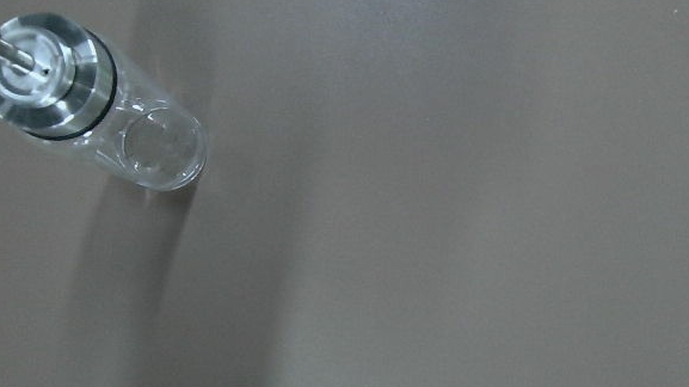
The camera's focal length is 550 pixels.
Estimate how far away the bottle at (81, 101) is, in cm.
24.5
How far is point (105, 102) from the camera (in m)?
0.240
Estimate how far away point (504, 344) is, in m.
0.391
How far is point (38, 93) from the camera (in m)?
0.225
